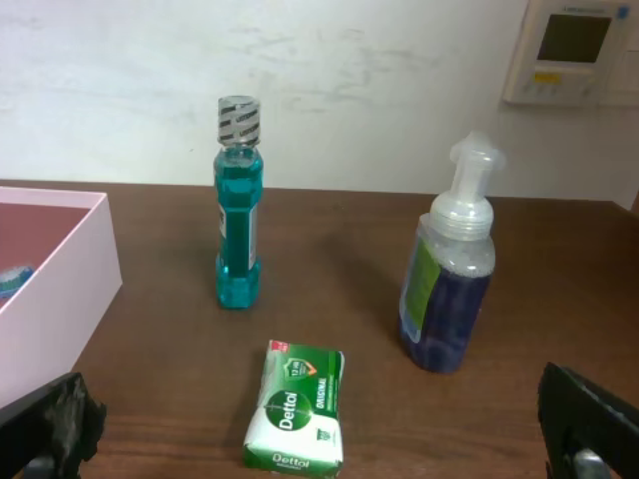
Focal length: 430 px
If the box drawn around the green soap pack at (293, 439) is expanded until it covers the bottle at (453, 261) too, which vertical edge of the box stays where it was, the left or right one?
Left
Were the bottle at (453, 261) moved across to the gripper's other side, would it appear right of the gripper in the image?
No
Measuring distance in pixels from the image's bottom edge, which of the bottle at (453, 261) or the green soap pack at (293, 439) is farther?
The bottle
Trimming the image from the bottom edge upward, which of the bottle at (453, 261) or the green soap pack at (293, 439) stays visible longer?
The bottle
